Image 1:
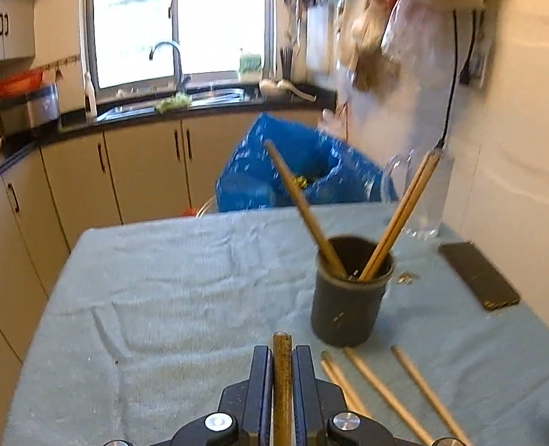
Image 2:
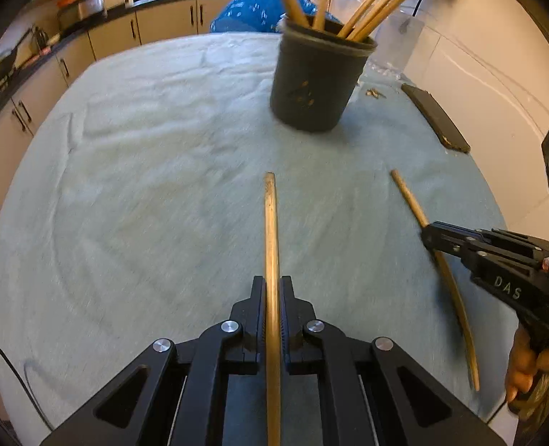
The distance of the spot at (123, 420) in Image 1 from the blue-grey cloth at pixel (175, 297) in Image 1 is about eighteen centimetres.
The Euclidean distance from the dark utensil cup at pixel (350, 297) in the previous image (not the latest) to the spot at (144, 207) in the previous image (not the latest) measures one hundred forty-four centimetres.
